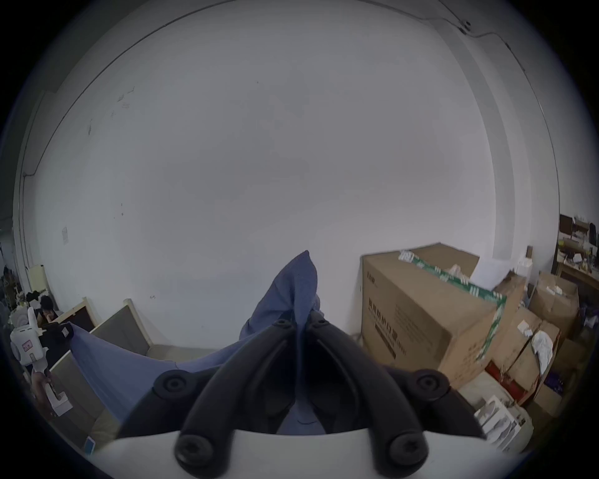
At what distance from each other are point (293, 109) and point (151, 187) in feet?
2.760

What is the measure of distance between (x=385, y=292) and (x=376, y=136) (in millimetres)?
736

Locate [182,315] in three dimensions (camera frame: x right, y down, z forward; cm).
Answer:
(-71.2, 46.2, 86.1)

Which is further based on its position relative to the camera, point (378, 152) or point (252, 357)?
point (378, 152)

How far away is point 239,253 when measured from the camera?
81.5cm

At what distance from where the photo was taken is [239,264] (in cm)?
82.5

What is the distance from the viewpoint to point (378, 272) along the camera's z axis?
0.677 meters

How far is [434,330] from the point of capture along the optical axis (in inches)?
12.79

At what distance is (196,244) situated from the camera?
2.593 ft

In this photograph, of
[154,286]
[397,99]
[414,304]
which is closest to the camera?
[414,304]

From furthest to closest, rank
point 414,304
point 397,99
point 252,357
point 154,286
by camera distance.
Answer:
point 154,286 > point 397,99 > point 414,304 > point 252,357

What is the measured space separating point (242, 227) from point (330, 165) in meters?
0.497

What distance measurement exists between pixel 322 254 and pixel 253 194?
1.387 feet

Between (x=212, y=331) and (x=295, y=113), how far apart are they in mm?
1271

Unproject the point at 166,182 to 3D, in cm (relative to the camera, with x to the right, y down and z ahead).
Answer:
(-68.6, -29.4, 71.6)

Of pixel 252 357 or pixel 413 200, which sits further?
pixel 413 200

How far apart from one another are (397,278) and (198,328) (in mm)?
1101

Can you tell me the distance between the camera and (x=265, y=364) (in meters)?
0.061

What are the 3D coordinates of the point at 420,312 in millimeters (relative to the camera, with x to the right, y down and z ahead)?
(341, 205, 394)

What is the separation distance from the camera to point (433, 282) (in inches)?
19.31

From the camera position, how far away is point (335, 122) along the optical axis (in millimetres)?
715

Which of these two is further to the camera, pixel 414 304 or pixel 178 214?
pixel 178 214

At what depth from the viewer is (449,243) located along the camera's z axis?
872 mm
